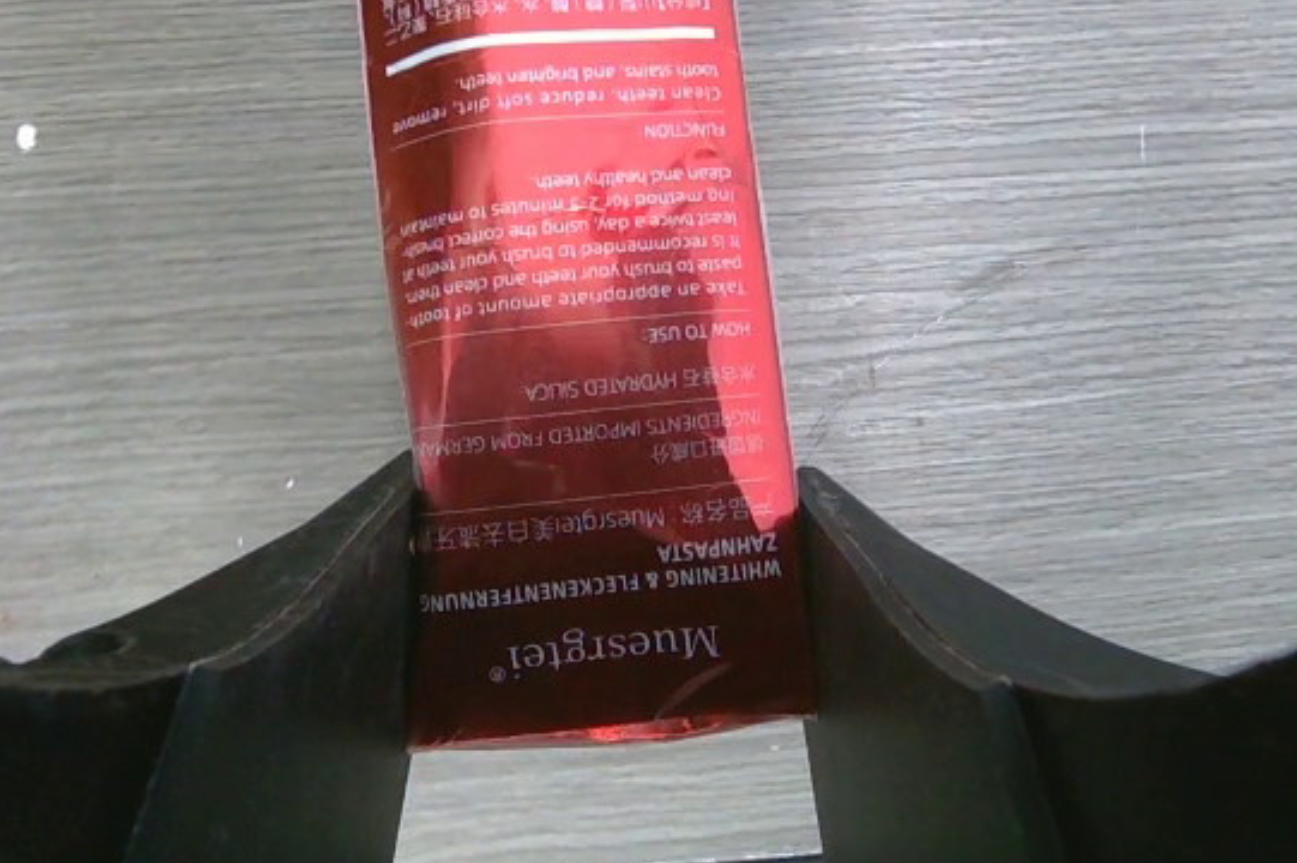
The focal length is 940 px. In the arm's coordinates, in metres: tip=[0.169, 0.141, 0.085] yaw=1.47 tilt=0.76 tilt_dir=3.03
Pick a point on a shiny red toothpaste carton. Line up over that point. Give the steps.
Shiny red toothpaste carton: pixel (574, 221)
Going straight down, the gripper lands at: (611, 490)
Gap right in the picture ≈ -0.005 m
Gap up in the picture ≈ 0.042 m
Picture right, in the arm's axes = (cos(yaw), sin(yaw)) = (cos(1.47), sin(1.47)) = (0.101, 0.995)
Picture up, in the arm's axes = (-sin(yaw), cos(yaw)) = (-0.995, 0.101)
Move = gap right × picture right + gap up × picture up = -0.005 × (0.101, 0.995) + 0.042 × (-0.995, 0.101) = (-0.042, -0.001) m
New position = tip + move = (0.169, 0.141) + (-0.042, -0.001) = (0.127, 0.140) m
Distance to move = √((-0.042)² + (-0.001)²) = 0.042 m
Lined up already (within 0.02 m)? 0.042 ≥ 0.02, so no
